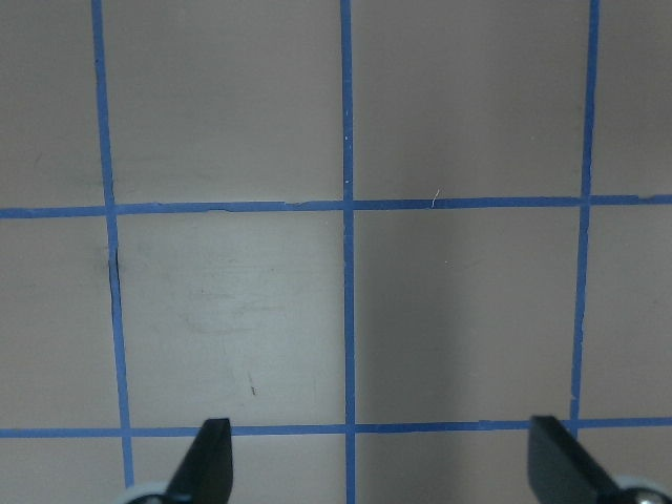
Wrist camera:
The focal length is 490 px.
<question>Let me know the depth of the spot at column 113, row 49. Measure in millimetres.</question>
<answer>474</answer>
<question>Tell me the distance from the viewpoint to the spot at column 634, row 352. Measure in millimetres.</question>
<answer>514</answer>
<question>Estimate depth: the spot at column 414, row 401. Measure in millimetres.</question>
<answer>519</answer>
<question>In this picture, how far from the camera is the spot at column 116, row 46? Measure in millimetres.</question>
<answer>473</answer>
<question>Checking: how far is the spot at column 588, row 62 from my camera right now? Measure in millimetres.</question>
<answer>478</answer>
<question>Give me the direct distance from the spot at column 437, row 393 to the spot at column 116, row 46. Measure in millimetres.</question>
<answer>479</answer>
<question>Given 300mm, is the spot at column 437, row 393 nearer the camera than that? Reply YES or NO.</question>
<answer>NO</answer>
